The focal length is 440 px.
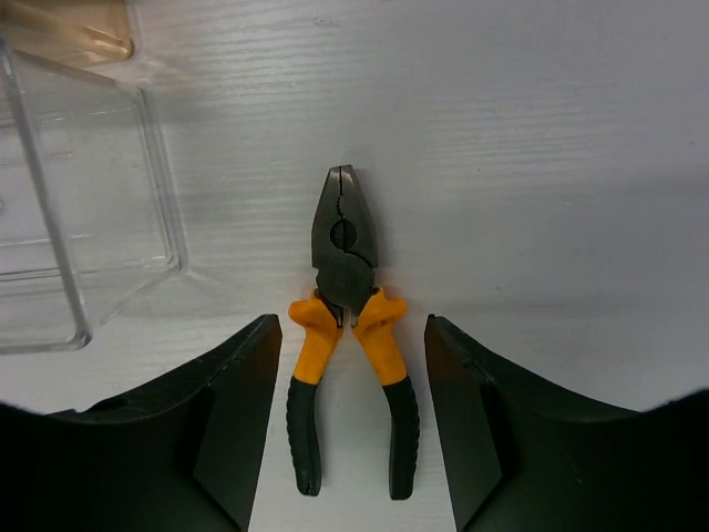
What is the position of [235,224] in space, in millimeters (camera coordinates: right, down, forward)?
(-45, -16, 171)

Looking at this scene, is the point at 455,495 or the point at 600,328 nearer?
the point at 455,495

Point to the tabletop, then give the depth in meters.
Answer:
(554,166), 0.155 meters

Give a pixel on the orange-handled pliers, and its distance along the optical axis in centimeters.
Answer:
(381,346), 16.5 centimeters

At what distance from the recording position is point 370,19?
0.486 ft

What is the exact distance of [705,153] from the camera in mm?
149

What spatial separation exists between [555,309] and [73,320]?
0.659ft

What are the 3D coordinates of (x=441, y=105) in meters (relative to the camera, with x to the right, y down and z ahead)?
(0.032, -0.056, 0.153)

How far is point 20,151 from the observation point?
0.560 feet

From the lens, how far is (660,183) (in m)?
0.153

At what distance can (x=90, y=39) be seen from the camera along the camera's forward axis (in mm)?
155

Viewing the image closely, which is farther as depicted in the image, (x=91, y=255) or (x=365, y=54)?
(x=91, y=255)

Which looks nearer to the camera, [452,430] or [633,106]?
[452,430]

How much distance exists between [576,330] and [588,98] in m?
0.086

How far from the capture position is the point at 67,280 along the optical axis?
183 millimetres

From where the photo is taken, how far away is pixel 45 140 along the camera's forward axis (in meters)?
0.169

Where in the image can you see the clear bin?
(89,222)

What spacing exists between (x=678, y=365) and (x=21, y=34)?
0.904 ft

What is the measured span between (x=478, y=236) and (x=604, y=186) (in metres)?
0.047

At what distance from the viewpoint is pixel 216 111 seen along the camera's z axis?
161mm
